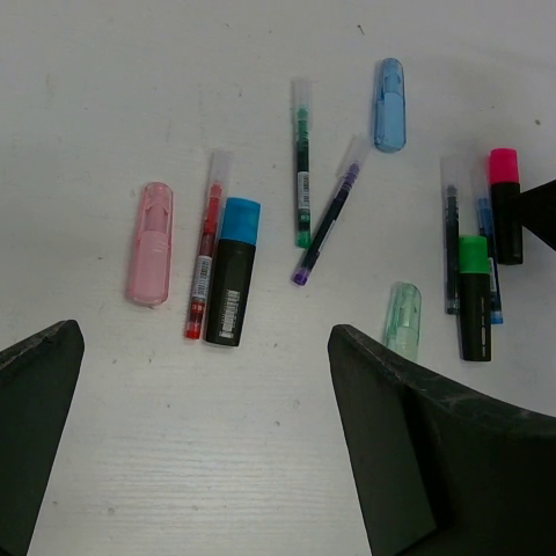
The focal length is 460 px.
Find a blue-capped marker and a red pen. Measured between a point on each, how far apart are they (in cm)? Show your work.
Blue-capped marker: pixel (392, 99), depth ≈ 38.2 cm
Red pen: pixel (221, 156), depth ≈ 34.3 cm
Offset across the image ≈ 15.7 cm
Depth offset = 38.2 - 34.3 = 3.9 cm
Total distance = sqrt(offset across the image^2 + depth offset^2) = sqrt(15.7^2 + 3.9^2) = 16.2 cm
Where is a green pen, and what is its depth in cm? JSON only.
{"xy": [301, 83], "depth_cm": 37.3}
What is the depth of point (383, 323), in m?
0.36
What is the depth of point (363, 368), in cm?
11.4
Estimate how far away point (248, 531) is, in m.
0.31
